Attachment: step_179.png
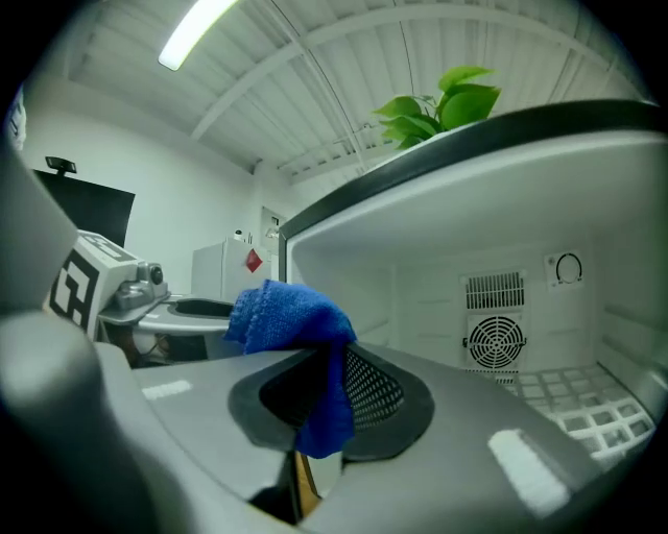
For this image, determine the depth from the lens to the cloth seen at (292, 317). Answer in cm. About 8.4 cm.
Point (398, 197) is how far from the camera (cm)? About 7.9 cm.
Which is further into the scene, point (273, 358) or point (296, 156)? Point (296, 156).
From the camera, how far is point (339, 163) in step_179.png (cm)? About 206.5 cm.
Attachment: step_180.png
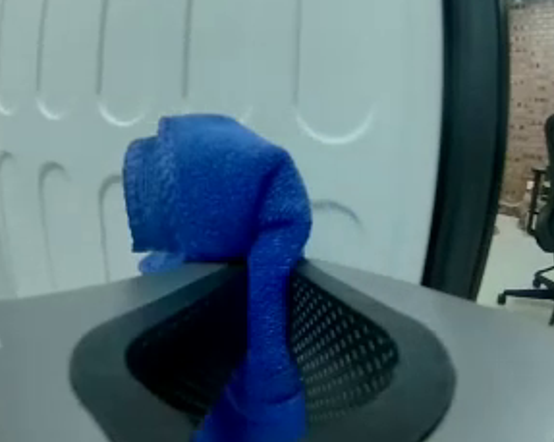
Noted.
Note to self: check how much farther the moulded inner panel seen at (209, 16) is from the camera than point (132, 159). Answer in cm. About 2.6 cm.
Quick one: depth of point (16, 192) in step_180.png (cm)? About 19.3 cm.
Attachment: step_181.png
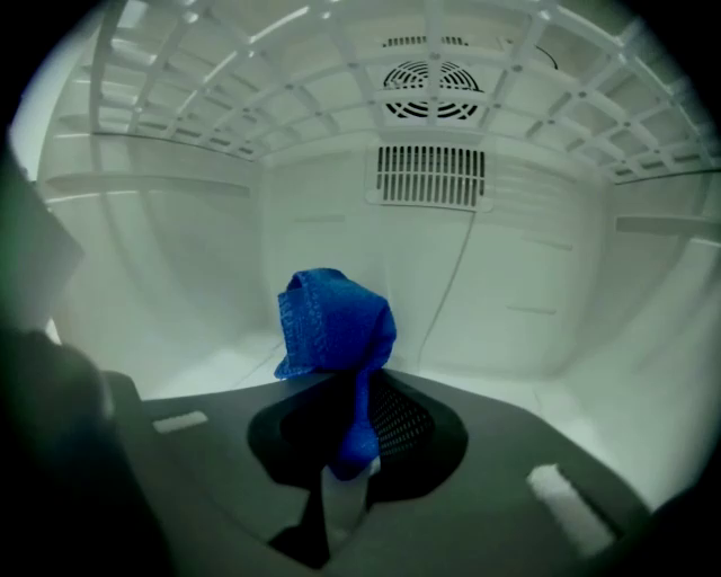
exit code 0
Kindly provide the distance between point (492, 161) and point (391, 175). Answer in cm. About 8.6 cm.
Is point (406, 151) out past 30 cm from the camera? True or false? False.
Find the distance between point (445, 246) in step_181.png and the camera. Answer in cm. About 12.9 cm.
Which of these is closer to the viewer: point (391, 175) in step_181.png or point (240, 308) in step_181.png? Point (391, 175) in step_181.png.
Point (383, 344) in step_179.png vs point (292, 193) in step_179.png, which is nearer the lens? Point (383, 344) in step_179.png.
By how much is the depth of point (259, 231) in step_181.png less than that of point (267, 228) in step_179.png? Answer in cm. 180.5 cm.
